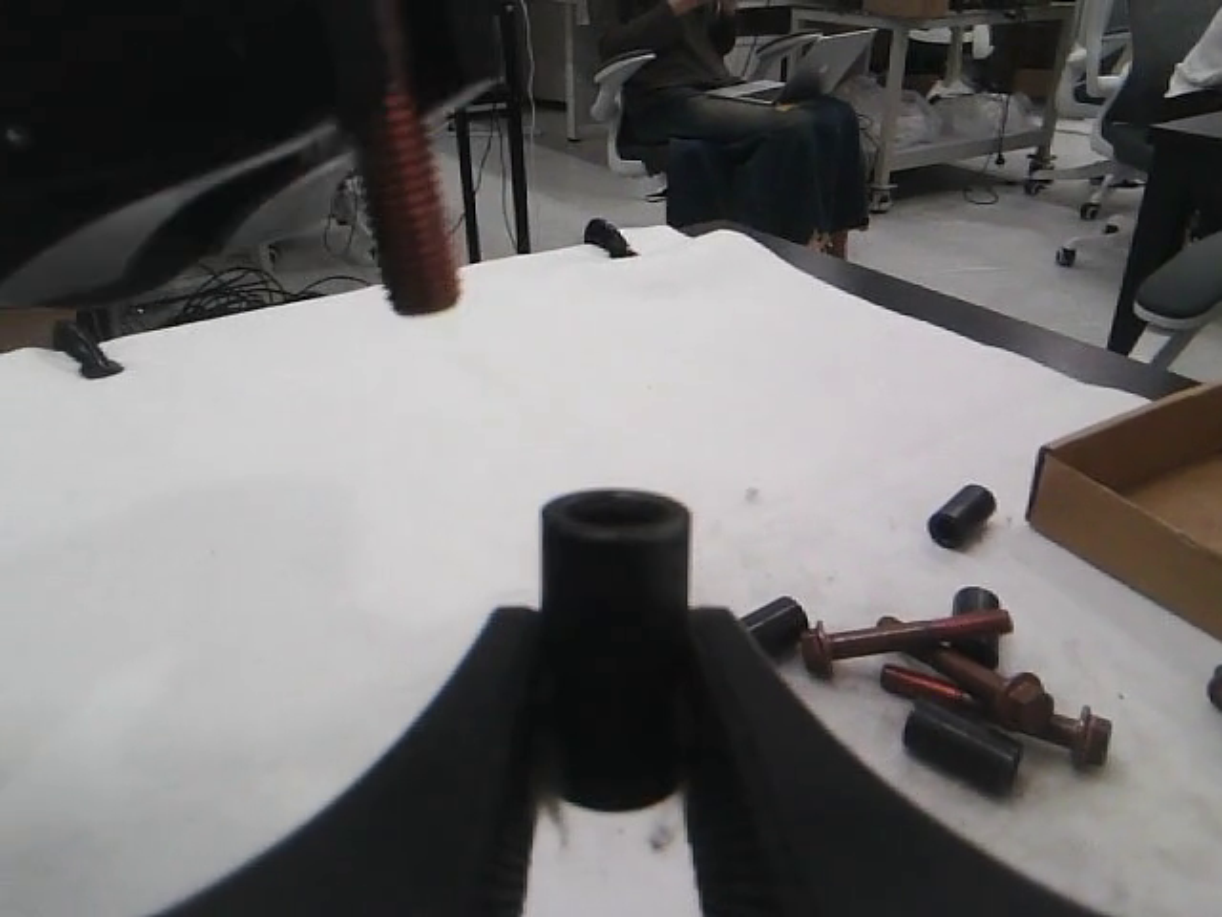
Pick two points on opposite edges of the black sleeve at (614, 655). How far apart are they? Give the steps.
Real size ≈ 3.7 cm
Endpoints: (614, 490), (614, 810)
Size in the image = 810 - 490 = 320 px
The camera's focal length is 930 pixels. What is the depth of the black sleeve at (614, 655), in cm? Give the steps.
Depth = focal length × real size / size in the image = 930 × 3.7 / 320 = 10.8 cm
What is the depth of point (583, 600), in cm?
10.4
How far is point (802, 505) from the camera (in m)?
0.450
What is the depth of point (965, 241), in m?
2.942
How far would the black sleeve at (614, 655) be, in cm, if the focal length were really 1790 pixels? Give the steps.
Depth = focal length × real size / size in the image = 1790 × 3.7 / 320 = 20.7 cm
